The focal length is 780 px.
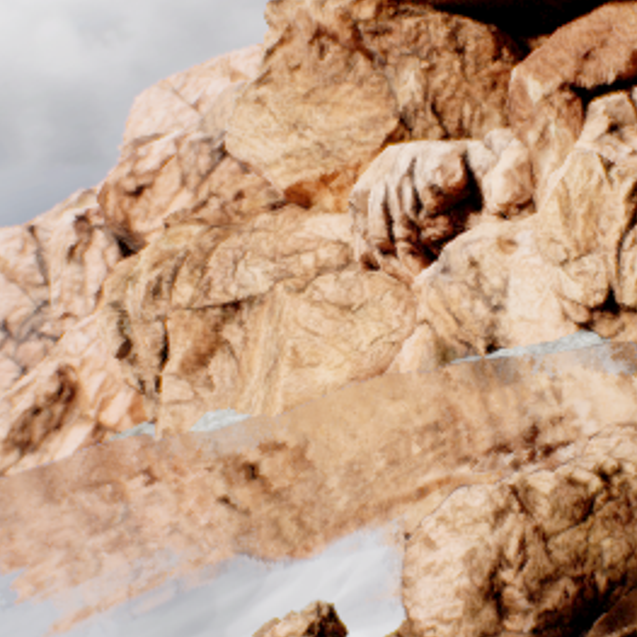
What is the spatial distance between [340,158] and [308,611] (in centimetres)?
4651

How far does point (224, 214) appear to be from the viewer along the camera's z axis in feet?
233

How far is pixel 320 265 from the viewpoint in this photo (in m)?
58.1

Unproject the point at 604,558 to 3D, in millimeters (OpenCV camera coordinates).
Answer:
(5143, 4298, 13318)

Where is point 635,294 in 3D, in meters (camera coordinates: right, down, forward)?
(13.00, -0.99, 30.34)

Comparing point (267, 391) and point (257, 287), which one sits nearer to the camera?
point (267, 391)

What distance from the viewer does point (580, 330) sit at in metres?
37.0

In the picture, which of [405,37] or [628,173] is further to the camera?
[405,37]

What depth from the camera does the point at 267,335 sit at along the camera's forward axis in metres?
55.6

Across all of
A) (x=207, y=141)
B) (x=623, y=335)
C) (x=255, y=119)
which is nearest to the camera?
(x=623, y=335)

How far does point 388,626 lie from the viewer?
51.9 feet

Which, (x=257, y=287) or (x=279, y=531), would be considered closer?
(x=279, y=531)

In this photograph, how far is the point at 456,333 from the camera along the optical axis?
43.6 metres

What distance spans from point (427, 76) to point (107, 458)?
35354mm

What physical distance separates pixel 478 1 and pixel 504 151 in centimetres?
1257

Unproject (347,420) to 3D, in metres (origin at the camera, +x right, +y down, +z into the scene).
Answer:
(1.61, 5.11, 38.89)

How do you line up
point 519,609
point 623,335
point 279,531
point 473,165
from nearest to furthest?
point 519,609, point 279,531, point 623,335, point 473,165

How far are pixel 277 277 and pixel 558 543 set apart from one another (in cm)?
4661

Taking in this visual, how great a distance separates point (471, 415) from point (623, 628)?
18.1 m

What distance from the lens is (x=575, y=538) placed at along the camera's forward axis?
13.4 meters

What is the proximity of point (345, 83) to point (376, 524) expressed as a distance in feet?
141

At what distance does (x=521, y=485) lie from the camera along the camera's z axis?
13807 millimetres

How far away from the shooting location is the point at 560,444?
74.2 feet
